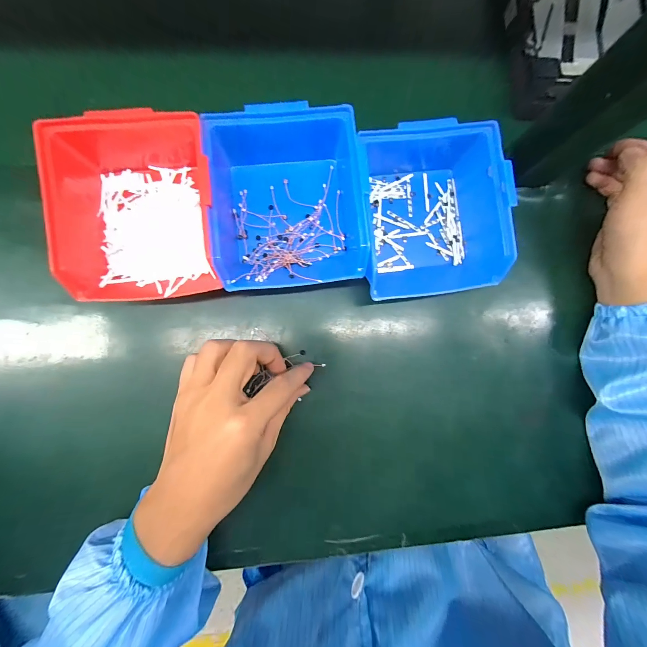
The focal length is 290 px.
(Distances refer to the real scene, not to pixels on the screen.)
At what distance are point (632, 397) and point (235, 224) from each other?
398 mm

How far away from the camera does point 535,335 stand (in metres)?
0.313

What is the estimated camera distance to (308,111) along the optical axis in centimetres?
23.5

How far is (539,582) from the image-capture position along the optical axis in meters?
0.397

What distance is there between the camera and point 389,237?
0.298 meters

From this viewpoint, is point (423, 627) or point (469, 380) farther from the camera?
point (469, 380)

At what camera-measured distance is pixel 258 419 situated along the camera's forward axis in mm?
197

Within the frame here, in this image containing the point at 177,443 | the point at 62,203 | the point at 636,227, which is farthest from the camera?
the point at 636,227

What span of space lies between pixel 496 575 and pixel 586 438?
172 millimetres

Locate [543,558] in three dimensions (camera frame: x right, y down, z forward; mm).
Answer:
(420, 448, 558)

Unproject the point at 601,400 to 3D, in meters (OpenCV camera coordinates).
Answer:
(0.260, 0.072, 0.274)

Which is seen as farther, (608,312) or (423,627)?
(608,312)

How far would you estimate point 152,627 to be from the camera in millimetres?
200

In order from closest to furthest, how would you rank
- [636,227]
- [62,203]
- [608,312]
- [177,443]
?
[177,443] → [62,203] → [636,227] → [608,312]

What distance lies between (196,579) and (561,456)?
14.56 inches

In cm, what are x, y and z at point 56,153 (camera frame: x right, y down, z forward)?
(-20.3, -13.0, 22.3)

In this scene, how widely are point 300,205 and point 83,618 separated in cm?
35.0

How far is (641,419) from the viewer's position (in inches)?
10.42

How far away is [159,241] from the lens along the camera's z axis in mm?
277

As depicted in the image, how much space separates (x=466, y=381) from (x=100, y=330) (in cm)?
36.8

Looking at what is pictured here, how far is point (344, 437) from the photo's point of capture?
0.306m

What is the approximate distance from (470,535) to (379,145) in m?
0.397

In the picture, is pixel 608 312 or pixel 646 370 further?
pixel 608 312
